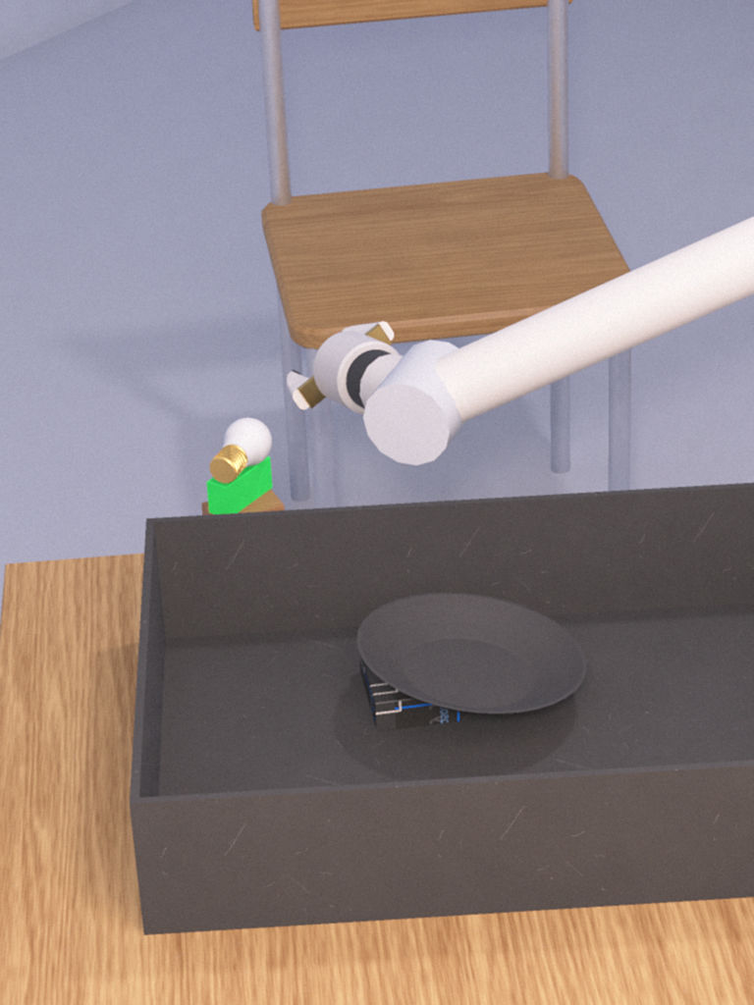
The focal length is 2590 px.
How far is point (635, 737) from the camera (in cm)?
208.3
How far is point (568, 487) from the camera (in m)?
3.705
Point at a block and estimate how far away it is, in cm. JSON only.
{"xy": [240, 489], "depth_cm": 224.4}
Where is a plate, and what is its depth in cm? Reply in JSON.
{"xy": [471, 653], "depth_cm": 214.5}
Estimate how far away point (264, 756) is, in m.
2.082
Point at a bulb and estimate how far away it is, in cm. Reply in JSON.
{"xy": [241, 449], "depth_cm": 222.1}
